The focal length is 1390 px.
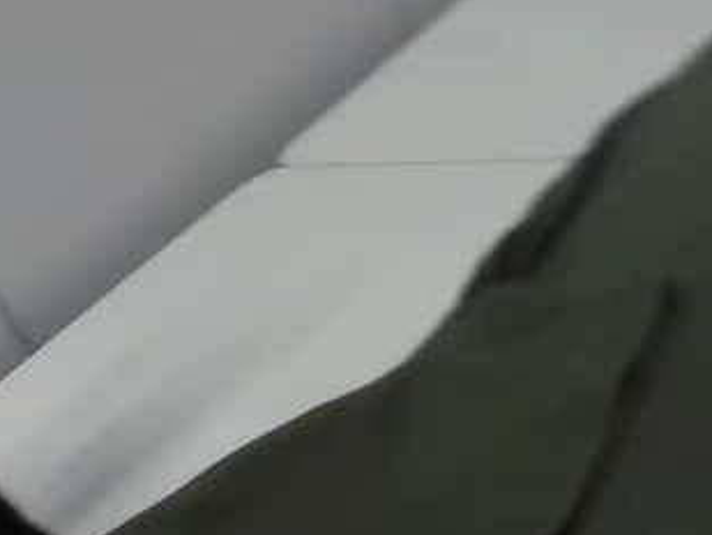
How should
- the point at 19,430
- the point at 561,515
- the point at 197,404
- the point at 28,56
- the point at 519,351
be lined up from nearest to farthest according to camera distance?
the point at 561,515 → the point at 519,351 → the point at 197,404 → the point at 19,430 → the point at 28,56

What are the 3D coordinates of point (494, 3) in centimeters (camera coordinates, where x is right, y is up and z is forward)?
(10.3, 19.8, 106.5)

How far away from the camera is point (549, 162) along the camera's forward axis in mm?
759

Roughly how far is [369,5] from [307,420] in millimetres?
556

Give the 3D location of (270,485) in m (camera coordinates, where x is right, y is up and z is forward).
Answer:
(-0.037, -0.094, 0.601)

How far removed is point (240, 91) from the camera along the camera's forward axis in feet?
3.502

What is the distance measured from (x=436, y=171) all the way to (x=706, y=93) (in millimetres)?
176

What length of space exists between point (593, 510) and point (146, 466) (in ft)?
0.954

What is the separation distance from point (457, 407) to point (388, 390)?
0.049 m

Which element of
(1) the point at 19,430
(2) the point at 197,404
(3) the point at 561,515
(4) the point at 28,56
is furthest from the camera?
(4) the point at 28,56

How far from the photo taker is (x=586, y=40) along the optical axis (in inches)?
34.93

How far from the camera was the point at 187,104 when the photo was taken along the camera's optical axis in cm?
104.6

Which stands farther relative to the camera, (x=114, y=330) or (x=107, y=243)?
(x=107, y=243)

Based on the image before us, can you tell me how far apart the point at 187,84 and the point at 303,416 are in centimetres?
45.9

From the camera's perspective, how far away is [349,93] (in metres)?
1.113

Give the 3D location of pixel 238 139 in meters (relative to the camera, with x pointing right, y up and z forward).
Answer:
(-0.090, 0.099, 1.071)

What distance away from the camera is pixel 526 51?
931 mm

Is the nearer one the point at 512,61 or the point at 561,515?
the point at 561,515

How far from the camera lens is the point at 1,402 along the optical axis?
2.959 feet

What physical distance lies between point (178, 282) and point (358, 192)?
0.136 m

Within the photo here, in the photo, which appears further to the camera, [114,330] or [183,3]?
[183,3]

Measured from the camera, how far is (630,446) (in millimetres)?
499

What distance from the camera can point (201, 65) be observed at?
3.439ft
